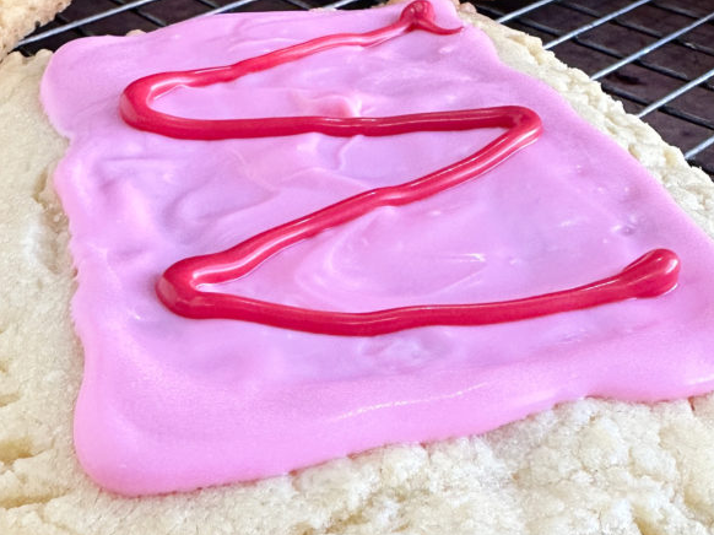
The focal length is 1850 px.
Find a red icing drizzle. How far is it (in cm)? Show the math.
Pixel: (346, 210)
Edge pixels: (124, 115), (677, 274)
Size in pixels = √((677 - 124)² + (274 - 115)²) = 575 px
Real size ≈ 5.5 cm
Distance from the camera = focal length × real size / size in pixels = 1850 × 5.5 / 575 = 17.7 cm
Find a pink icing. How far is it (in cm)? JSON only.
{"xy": [362, 265], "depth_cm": 17.5}
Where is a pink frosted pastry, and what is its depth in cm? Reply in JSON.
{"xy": [355, 381], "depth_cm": 16.1}
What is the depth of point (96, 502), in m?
0.156
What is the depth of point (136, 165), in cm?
19.0
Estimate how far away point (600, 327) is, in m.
0.169
